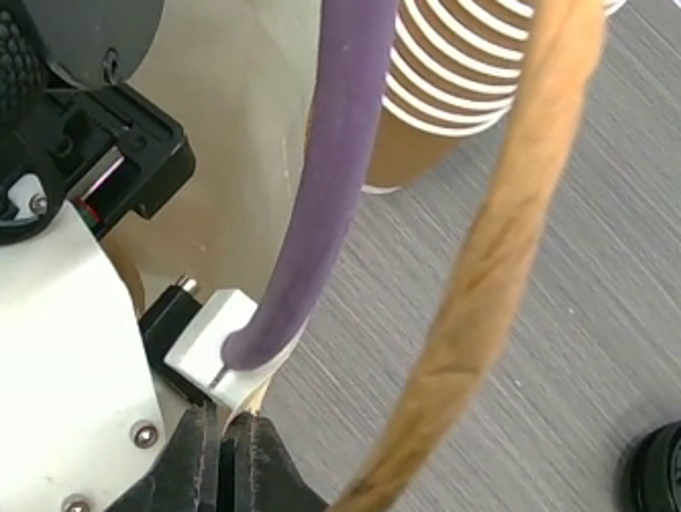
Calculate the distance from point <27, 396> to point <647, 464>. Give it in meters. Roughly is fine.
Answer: 0.39
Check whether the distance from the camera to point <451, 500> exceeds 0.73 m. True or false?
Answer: false
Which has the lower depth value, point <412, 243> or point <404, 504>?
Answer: point <404, 504>
